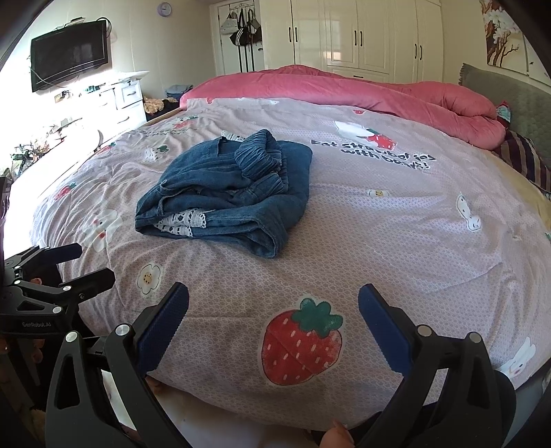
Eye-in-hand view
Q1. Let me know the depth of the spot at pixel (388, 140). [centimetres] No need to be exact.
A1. The camera is 39 cm from the spot at pixel (388, 140).

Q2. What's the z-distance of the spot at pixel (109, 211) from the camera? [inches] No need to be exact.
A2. The depth is 10 in.

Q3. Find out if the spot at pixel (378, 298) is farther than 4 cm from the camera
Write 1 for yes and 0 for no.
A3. 1

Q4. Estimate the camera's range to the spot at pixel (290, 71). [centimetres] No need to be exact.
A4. The depth is 119 cm.

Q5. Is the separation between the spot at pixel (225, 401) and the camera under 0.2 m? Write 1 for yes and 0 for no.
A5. 1

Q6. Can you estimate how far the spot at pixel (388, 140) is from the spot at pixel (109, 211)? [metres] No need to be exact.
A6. Around 0.56 m, point to point.

